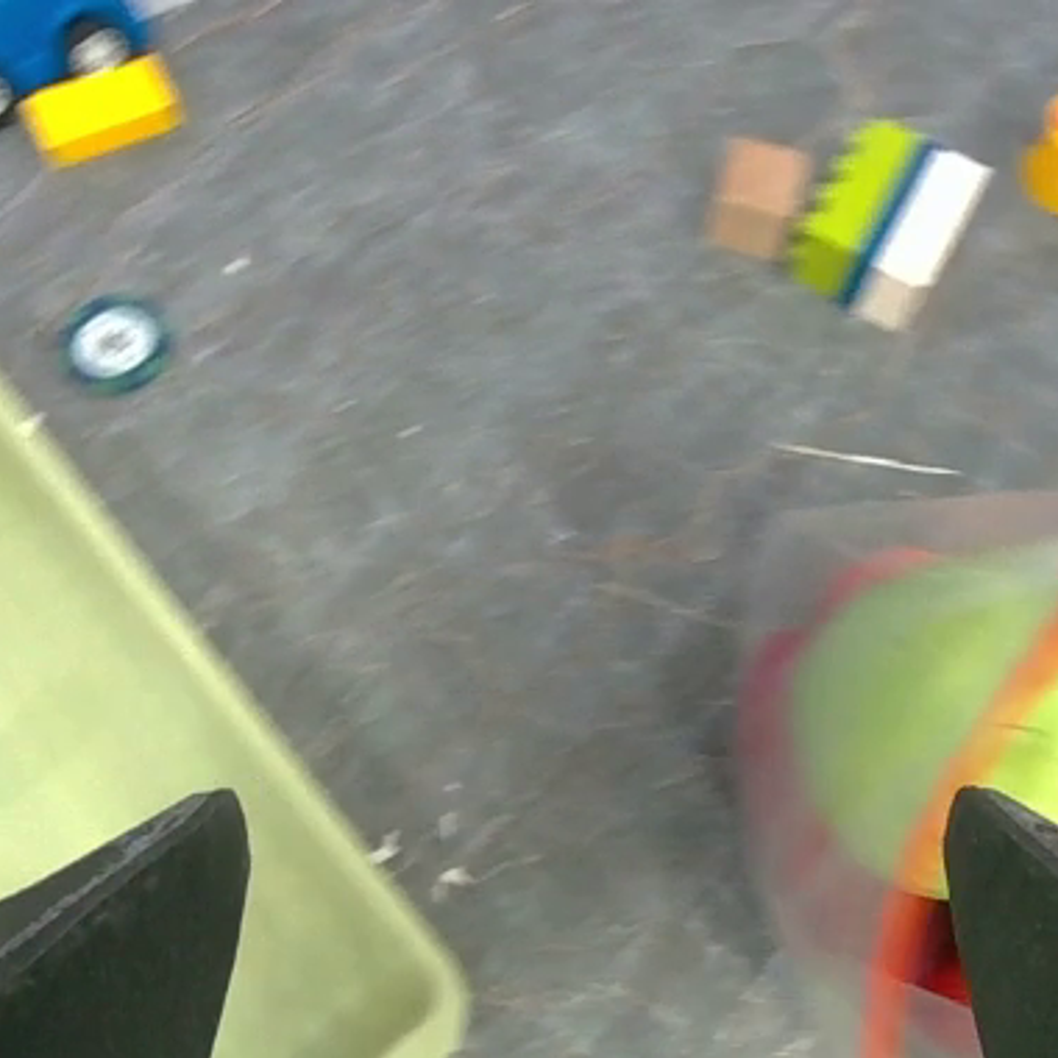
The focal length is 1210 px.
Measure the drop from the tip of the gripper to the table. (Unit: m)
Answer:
0.26 metres
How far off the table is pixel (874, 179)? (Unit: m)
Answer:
0.03 metres
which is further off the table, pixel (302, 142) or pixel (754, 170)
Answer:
Pixel (754, 170)
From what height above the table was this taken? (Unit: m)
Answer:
0.40 metres
